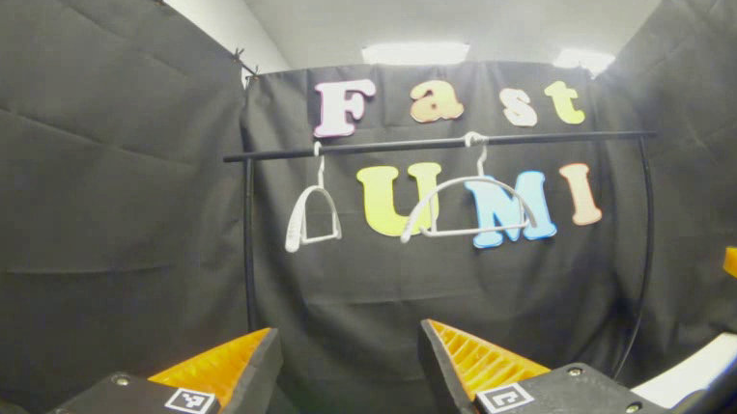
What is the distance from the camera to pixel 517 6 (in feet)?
6.662

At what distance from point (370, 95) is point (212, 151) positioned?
2.491ft

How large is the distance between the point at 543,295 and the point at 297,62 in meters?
3.476

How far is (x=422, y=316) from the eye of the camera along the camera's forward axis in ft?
3.359

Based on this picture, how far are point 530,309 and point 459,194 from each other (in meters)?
0.588

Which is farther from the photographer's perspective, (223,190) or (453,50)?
(453,50)

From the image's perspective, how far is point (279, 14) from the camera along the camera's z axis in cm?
220.2

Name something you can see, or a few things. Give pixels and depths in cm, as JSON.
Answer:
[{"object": "black rail", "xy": [397, 147], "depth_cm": 56.2}]

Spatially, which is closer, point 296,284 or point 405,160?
point 296,284

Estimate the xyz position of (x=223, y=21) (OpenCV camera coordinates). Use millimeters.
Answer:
(-985, -1437, 1593)

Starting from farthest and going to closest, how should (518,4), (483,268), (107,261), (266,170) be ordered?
(518,4) > (266,170) > (483,268) > (107,261)

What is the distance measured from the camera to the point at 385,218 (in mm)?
1165

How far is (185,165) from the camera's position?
954 mm

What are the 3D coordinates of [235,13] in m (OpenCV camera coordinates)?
(-0.993, -1.658, 1.743)

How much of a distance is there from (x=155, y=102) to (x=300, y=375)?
1.240 meters

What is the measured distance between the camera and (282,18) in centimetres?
226.9

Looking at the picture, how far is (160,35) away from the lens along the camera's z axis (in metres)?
0.768

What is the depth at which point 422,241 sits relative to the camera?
1.116 meters
